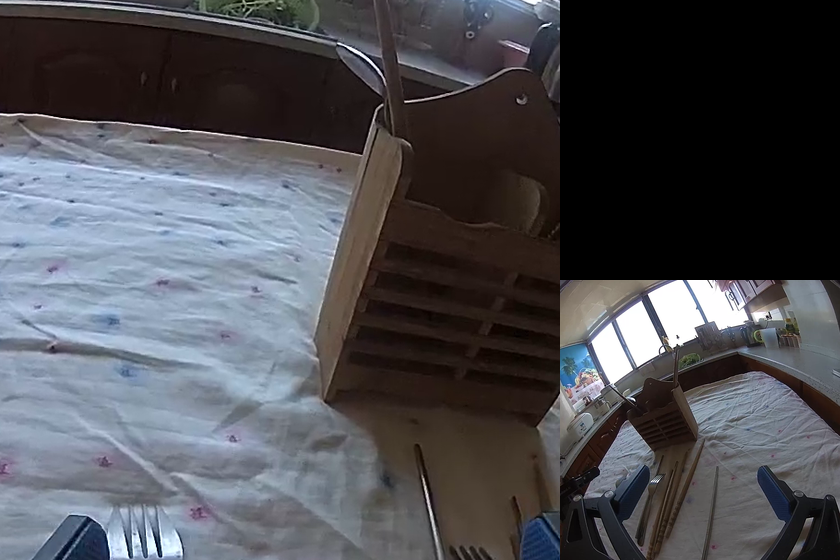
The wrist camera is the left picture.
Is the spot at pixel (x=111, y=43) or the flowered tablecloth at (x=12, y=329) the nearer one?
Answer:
The flowered tablecloth at (x=12, y=329)
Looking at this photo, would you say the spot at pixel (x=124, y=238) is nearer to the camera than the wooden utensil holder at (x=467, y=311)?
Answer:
No
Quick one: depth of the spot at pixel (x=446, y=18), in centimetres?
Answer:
About 149.9 centimetres
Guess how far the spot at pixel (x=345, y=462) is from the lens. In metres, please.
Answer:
About 0.258 metres
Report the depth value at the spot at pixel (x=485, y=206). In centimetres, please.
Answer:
About 29.4 centimetres
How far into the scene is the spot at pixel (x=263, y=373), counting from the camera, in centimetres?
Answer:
About 30.0 centimetres
